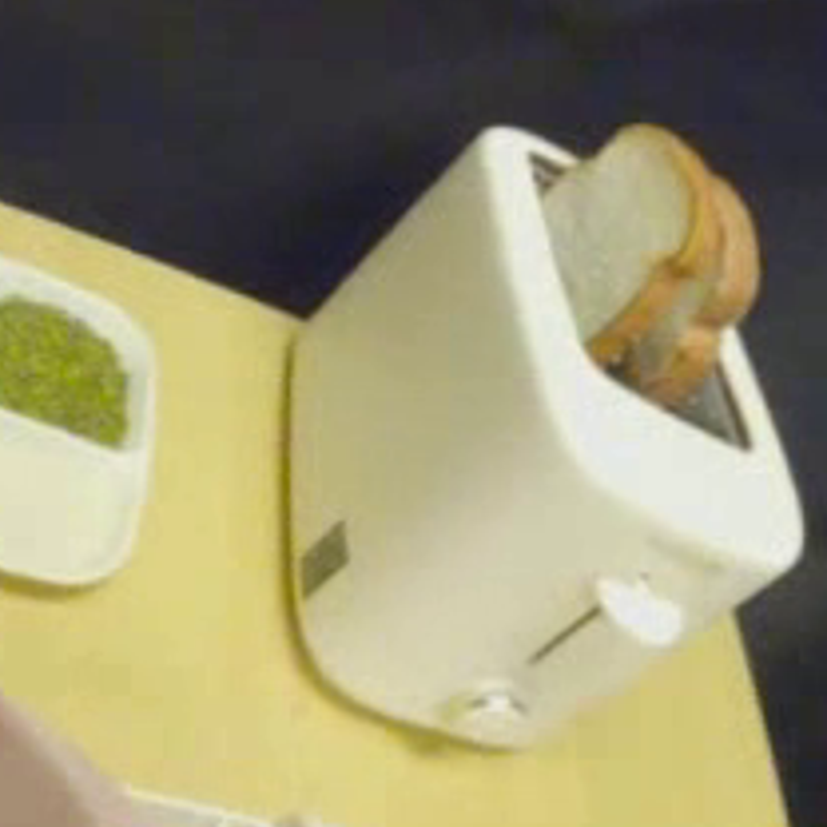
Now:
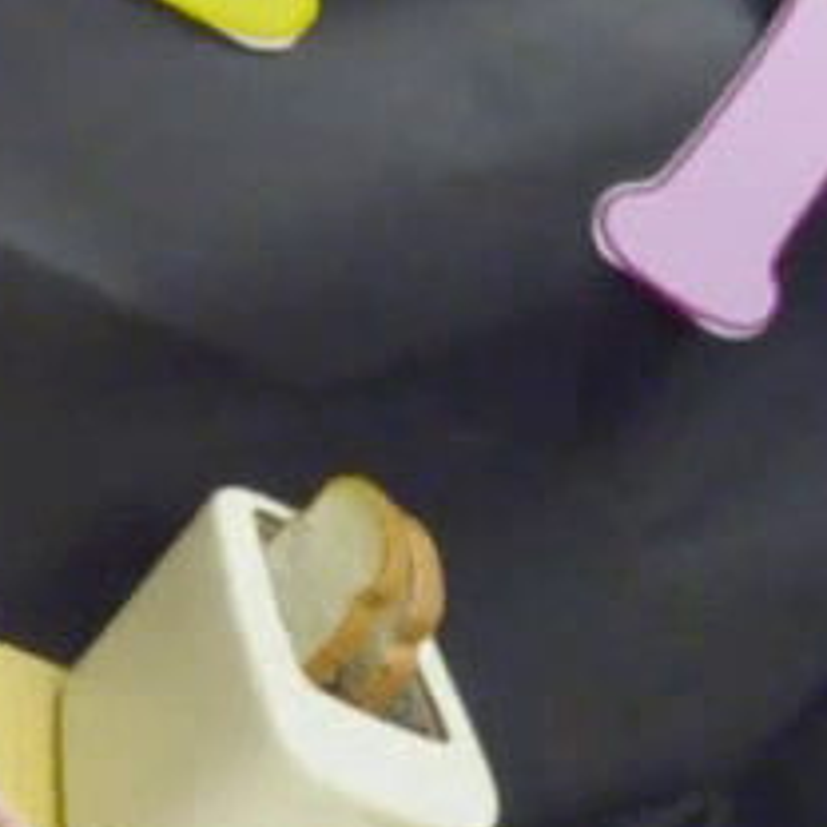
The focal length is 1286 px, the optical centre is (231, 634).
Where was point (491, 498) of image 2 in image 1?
[800, 164]
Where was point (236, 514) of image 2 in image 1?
[509, 161]
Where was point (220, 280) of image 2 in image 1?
out of view
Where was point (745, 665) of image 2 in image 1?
out of view
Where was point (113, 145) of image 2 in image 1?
out of view
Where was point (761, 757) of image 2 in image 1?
out of view
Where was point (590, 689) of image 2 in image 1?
out of view
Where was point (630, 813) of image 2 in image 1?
out of view
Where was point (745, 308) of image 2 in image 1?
out of view
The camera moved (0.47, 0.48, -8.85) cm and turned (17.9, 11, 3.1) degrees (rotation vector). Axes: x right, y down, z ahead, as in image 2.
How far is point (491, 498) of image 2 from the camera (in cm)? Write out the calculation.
Same point in image 1: (800, 164)
Lens distortion: too large to triangulate
Depth ≈ 83.4 cm
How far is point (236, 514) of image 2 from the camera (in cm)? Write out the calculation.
Same point in image 1: (509, 161)
Lens distortion: too large to triangulate
Depth ≈ 62.9 cm
